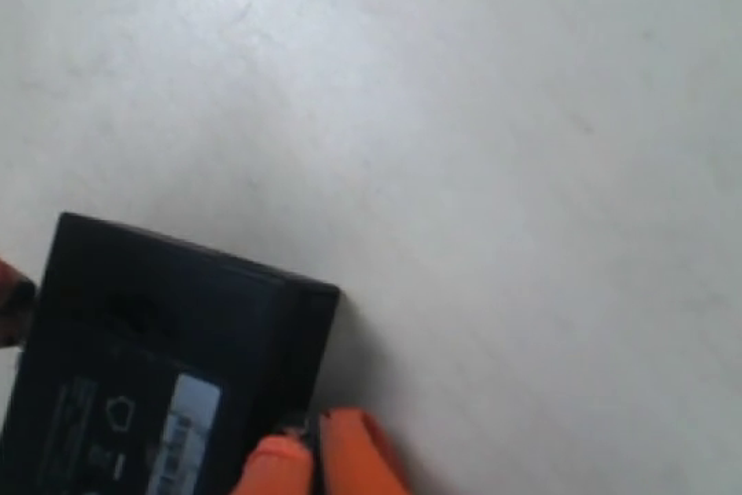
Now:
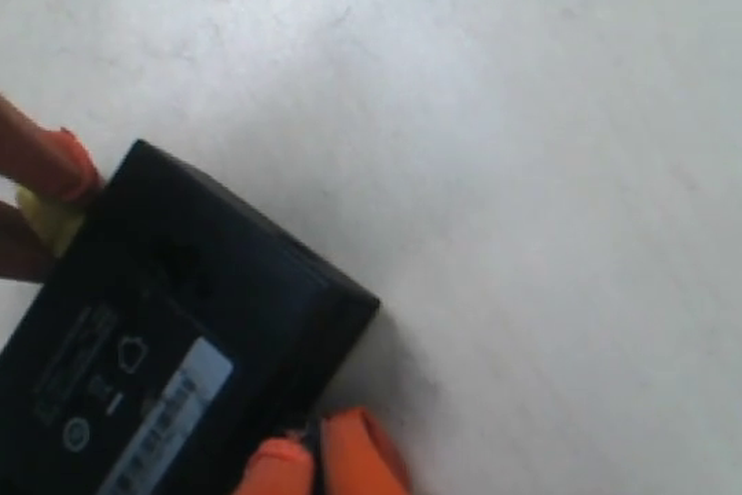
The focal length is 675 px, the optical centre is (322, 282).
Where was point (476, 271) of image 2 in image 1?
[401, 238]
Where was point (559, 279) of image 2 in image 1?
[478, 234]
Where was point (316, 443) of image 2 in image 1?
on the gripper
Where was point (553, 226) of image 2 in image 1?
[465, 184]
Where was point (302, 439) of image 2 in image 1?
on the gripper
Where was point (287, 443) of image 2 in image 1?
on the gripper
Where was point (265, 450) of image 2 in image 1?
on the gripper
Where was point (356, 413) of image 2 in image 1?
on the gripper
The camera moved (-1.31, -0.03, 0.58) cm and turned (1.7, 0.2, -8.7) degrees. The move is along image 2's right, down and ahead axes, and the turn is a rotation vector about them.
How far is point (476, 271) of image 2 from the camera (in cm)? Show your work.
In image 1: (401, 238)
Lens distortion: small
Without the rotation = (401, 238) rotated by (-1.7, -0.2, 8.7) degrees = (403, 270)
Parallax in x = 403 - 476 = -73 px
Pixels from centre = 403 - 322 = 81 px
Depth = (focal length · move right - pixels from centre · move ahead) / parallax = (675 · (-1.31) - 81 · 0.58) / (-73) = (-884.25 - 46.98) / (-73) = -931.23 / (-73) = 12.8 cm
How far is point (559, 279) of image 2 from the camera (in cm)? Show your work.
In image 1: (478, 234)
Lens distortion: small
Without the rotation = (478, 234) rotated by (-1.7, -0.2, 8.7) degrees = (479, 278)
Parallax in x = 479 - 559 = -80 px
Pixels from centre = 479 - 322 = 157 px
Depth = (focal length · move right - pixels from centre · move ahead) / parallax = (675 · (-1.31) - 157 · 0.58) / (-80) = (-884.25 - 91.06) / (-80) = -975.31 / (-80) = 12.2 cm
